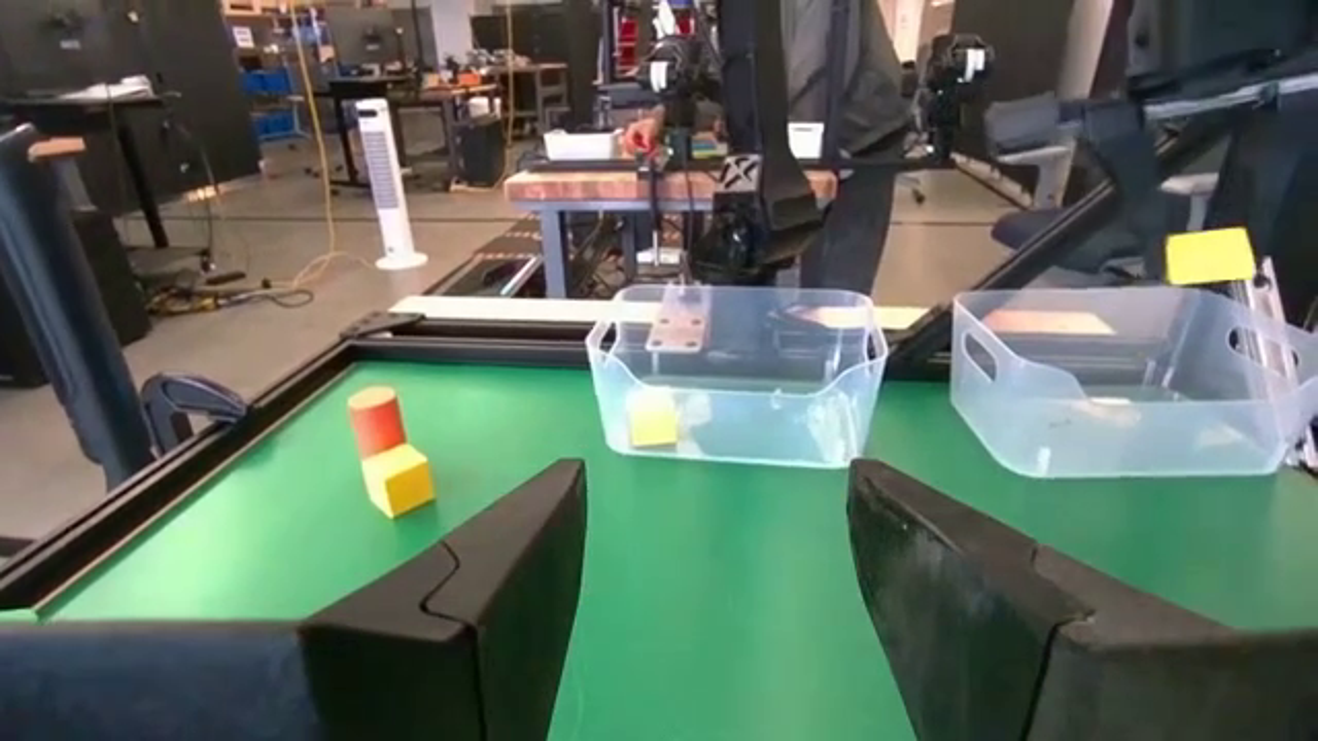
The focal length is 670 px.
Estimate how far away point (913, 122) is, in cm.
160.3
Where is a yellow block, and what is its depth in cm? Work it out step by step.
Position in the image: (396, 470)
Endpoints: (368, 492), (430, 468)
Size in pixels = √((430 - 368)² + (492 - 468)²) = 66 px
Physical size ≈ 3.9 cm
Distance from the camera = focal length · physical size / size in pixels = 670 · 3.9 / 66 = 39.6 cm
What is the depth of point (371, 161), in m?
3.485
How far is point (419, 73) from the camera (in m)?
4.661
